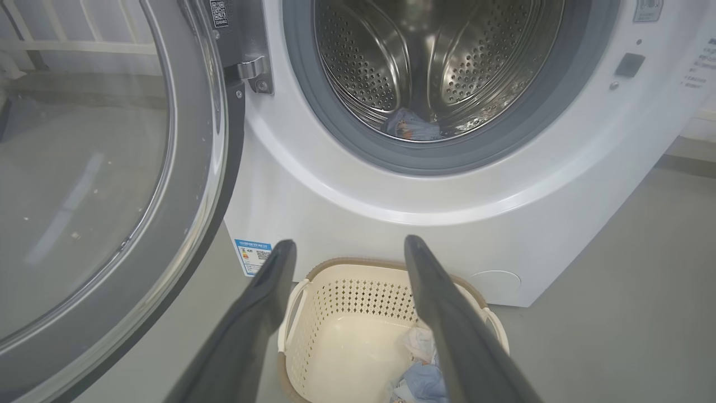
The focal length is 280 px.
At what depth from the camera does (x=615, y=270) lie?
0.632 metres

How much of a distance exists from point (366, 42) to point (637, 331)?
2.589 feet

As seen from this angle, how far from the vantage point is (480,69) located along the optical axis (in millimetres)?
575

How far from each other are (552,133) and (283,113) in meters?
0.324

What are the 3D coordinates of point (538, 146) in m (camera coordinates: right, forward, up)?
(0.222, 0.338, 0.060)

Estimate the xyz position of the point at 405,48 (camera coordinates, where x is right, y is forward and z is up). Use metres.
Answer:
(0.095, 0.554, 0.298)

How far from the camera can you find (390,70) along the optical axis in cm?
57.9

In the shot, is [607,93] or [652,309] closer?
[607,93]

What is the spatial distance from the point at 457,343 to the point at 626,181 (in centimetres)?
41.8

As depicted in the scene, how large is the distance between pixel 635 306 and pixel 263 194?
78.4cm

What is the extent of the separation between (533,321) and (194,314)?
64.1cm

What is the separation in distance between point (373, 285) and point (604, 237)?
66.1cm

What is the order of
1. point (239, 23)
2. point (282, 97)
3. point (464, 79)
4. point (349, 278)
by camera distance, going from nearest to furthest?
point (239, 23), point (282, 97), point (349, 278), point (464, 79)

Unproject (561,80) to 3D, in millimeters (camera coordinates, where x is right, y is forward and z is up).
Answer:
(217, 289, 124)

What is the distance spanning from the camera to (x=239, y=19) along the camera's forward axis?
0.830ft

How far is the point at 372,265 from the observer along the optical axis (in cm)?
46.1

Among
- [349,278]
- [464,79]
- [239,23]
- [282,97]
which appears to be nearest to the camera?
[239,23]

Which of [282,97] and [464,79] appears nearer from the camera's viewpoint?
[282,97]

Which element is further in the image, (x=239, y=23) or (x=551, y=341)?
(x=551, y=341)

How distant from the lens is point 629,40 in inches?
10.06

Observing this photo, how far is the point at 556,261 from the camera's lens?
0.444 metres

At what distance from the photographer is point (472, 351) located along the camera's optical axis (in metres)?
0.064

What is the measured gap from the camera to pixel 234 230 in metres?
0.456
